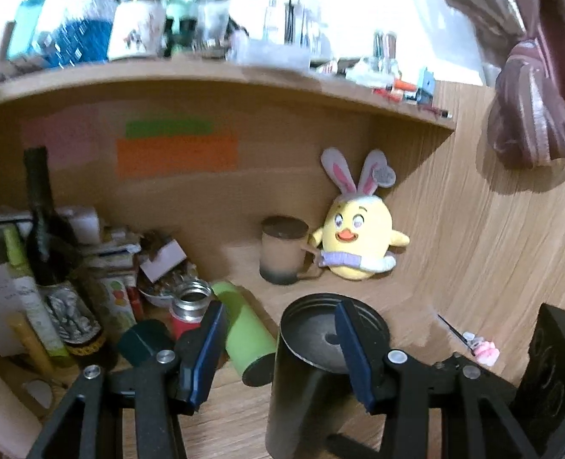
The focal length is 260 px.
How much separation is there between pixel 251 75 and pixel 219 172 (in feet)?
0.874

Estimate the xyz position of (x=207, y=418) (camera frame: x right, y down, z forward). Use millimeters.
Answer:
(-90, 225, 243)

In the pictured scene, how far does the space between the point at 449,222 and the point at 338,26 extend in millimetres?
474

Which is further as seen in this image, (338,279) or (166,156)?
(338,279)

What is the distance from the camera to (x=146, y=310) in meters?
0.383

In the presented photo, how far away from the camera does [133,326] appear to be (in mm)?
268

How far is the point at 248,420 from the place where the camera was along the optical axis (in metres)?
0.250

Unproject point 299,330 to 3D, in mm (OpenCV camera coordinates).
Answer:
(9, 53, 131)

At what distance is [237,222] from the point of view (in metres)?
0.506

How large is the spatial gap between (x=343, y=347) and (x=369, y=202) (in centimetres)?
45.5

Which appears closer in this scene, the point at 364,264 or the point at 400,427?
the point at 400,427

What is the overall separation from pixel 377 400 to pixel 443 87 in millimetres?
538

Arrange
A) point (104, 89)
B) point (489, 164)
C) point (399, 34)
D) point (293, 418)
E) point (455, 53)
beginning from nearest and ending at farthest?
point (293, 418) → point (104, 89) → point (489, 164) → point (455, 53) → point (399, 34)

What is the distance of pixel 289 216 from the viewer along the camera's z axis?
563mm

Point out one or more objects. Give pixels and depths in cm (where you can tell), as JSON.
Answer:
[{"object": "green bottle", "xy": [244, 334], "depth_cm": 31.0}, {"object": "dark bottle", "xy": [49, 242]}]

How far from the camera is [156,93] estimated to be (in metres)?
0.278

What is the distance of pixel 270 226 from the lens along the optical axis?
49.0 centimetres

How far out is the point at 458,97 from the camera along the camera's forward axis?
14.12 inches
